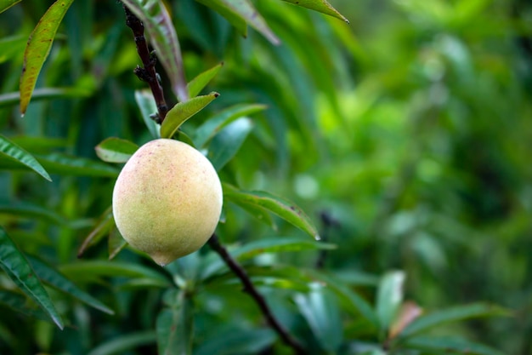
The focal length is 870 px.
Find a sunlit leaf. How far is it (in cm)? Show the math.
Location: (274, 207)
Endpoints: (223, 185), (317, 230)
Span in pixels = √((317 - 223)² + (230 - 185)²) = 104 px
Actual span ≈ 6.0 cm
Depth = focal length · actual span / span in pixels = 870 · 6.0 / 104 = 50.2 cm
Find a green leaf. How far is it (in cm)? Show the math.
Location: (451, 317)
Endpoints: (399, 334), (506, 310)
Span in pixels = √((506 - 399)² + (334 - 310)²) = 110 px
Actual span ≈ 8.5 cm
Depth = focal length · actual span / span in pixels = 870 · 8.5 / 110 = 67.2 cm
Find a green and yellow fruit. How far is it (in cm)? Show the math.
Location: (167, 200)
Endpoints: (162, 265), (172, 140)
Span in pixels = √((172 - 162)² + (265 - 140)²) = 125 px
Actual span ≈ 6.4 cm
Depth = focal length · actual span / span in pixels = 870 · 6.4 / 125 = 44.5 cm
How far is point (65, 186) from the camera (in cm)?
80.9
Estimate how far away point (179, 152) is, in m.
0.452
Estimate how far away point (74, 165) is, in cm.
56.6
